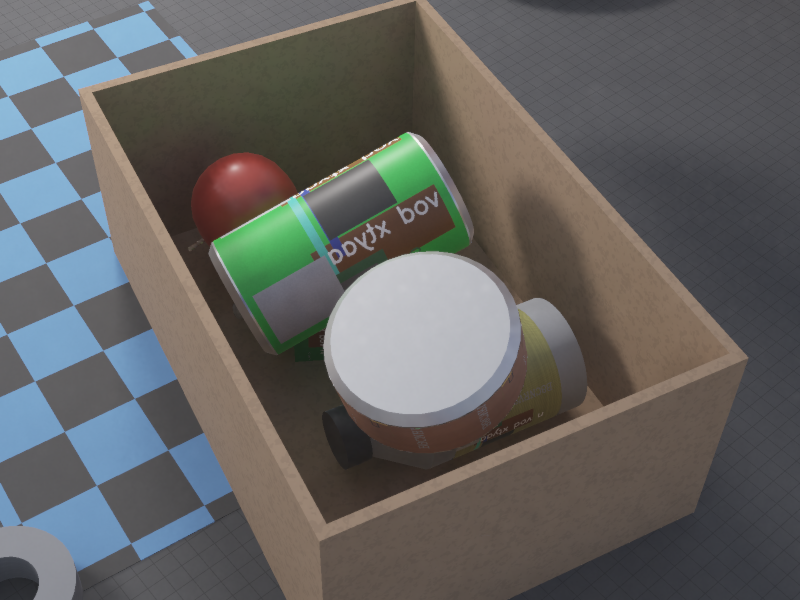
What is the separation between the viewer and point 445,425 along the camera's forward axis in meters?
0.502

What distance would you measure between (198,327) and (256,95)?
19.2 cm

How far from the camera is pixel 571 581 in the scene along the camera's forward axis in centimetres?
58.5

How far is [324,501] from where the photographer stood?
1.996ft

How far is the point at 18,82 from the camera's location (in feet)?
2.729

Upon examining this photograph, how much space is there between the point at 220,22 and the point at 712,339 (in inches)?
19.22

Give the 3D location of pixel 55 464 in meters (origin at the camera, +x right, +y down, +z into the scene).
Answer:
(-0.175, 0.083, 0.624)

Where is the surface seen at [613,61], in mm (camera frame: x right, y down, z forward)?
(149, -166, 859)

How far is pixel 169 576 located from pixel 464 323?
0.194 m

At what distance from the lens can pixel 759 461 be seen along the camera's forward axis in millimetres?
633

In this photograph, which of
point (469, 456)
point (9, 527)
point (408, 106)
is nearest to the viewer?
point (9, 527)

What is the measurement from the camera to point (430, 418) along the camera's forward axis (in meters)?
0.500

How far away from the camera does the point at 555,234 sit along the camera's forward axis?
2.083 ft

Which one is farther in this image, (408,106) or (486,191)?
(408,106)

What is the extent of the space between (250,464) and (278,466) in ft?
0.200

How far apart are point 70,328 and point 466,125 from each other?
0.248 m

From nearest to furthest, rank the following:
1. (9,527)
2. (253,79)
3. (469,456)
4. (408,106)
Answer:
(9,527) → (469,456) → (253,79) → (408,106)

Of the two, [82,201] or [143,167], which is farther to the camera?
[82,201]

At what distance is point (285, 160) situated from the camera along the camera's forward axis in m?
0.732

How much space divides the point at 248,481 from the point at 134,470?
0.090 m

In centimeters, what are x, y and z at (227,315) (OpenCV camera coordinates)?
(-9.7, 0.9, 69.0)

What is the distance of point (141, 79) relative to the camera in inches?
25.38
